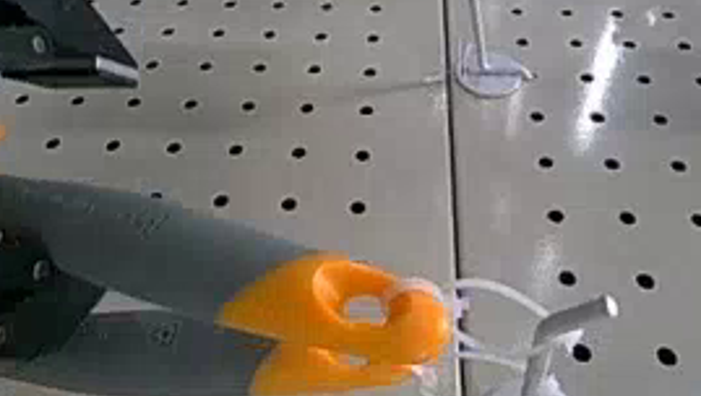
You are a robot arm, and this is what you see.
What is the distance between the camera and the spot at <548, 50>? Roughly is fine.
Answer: Close to 30 cm.
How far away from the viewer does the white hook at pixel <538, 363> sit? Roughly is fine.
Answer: Depth: 13 cm.
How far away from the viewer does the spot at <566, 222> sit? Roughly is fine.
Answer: Roughly 23 cm from the viewpoint.
